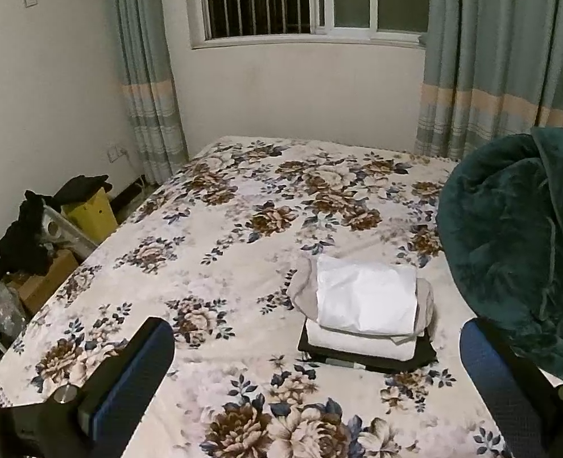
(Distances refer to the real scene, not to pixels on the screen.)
From the point at 430,426, how far is the point at 156,244? Reply in plain English. I get 0.98 m.
What is the depth value of the point at 508,47? Reply in plain English. Roughly 1.14 m.
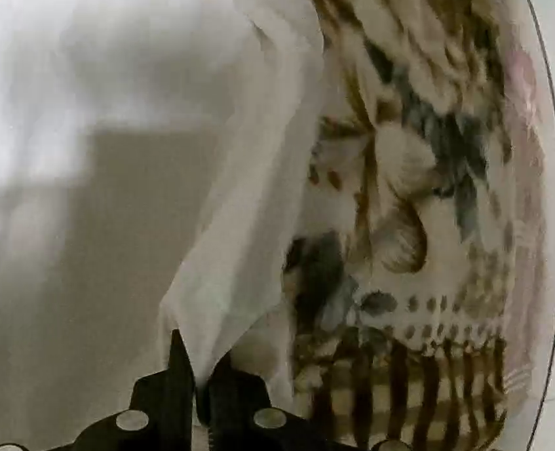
From the point at 160,136, how far is the point at 1,45? Reply in plain English. I get 0.09 m.
What is the depth value of the point at 455,333? Reply in plain English. Roughly 0.27 m.
